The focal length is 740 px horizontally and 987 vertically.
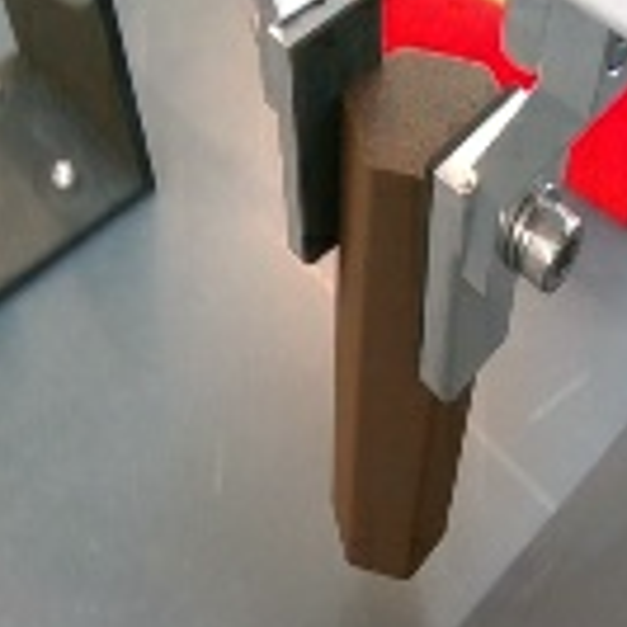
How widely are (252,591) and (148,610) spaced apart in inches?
1.30

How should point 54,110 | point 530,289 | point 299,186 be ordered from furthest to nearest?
point 54,110 > point 530,289 > point 299,186

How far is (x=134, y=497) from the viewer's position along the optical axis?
0.26 m

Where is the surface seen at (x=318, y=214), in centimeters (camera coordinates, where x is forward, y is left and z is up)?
(15.2, -0.1, 1.5)

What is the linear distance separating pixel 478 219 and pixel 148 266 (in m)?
0.22

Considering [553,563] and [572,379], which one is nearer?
[553,563]

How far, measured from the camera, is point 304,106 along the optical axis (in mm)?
139

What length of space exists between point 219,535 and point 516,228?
15.9 cm

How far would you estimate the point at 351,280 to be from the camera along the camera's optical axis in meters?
0.15

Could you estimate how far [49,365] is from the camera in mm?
291

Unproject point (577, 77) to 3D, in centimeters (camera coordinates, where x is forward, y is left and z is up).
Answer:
(9.8, -3.5, 2.3)

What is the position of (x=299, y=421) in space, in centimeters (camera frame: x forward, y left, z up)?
(26.6, 0.5, -3.0)

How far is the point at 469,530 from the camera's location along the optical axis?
236 mm

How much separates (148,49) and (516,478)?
0.878 feet

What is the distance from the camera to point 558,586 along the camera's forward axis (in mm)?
189

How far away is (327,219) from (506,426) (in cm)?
13.0

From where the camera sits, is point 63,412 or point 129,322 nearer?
point 63,412

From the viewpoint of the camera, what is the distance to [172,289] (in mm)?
308

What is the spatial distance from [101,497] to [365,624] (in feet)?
0.32

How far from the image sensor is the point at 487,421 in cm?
25.8

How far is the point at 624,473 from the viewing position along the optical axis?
0.22 m

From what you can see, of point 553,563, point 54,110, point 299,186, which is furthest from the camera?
point 54,110

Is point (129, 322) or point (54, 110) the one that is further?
point (54, 110)
